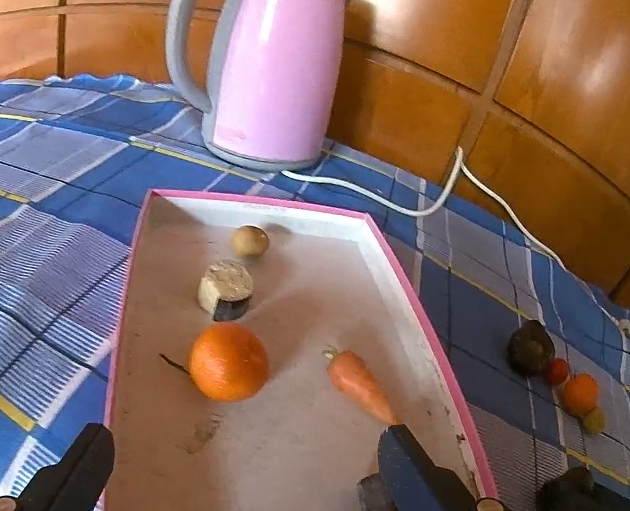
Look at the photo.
i need the depth for the surface at <340, 327> Answer: Around 25.7cm
i need the depth for the surface at <27, 154> Answer: Around 34.6cm
i need the depth for the surface at <412, 277> Answer: Around 34.0cm
i need the depth for the surface at <404, 325> Answer: Around 26.5cm
i need the depth for the surface at <176, 217> Answer: Around 29.0cm
i need the depth for the surface at <409, 495> Answer: Around 8.4cm
Camera distance of the surface at <320, 465>? Answer: Around 17.5cm
